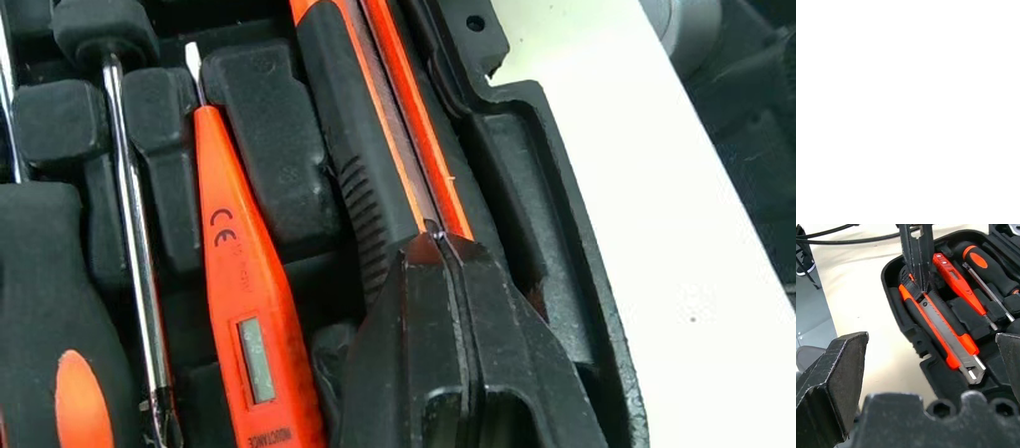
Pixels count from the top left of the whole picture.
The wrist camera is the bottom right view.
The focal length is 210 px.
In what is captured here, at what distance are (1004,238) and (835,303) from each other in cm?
22.0

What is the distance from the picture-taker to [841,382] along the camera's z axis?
2.71 inches

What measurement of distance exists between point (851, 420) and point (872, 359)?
0.487 ft

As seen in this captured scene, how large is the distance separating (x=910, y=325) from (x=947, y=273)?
7.6 centimetres

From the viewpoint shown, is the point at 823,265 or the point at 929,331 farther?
the point at 823,265

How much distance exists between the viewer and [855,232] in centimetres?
34.7

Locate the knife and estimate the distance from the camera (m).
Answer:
[942,327], 0.199 m

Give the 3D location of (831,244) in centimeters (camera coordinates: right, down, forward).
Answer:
(-12.2, -14.5, 33.6)

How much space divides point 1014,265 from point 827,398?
22.5cm

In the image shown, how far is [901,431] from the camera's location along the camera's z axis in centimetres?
4.7

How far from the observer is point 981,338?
0.618ft

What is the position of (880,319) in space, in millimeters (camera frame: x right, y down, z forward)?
(-32, -19, 245)

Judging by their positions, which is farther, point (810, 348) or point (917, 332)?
point (810, 348)

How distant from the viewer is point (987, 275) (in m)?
0.221

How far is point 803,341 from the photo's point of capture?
4.801ft

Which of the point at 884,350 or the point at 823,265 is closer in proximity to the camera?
the point at 884,350

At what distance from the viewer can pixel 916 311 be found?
216mm

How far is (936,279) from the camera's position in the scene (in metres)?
0.234
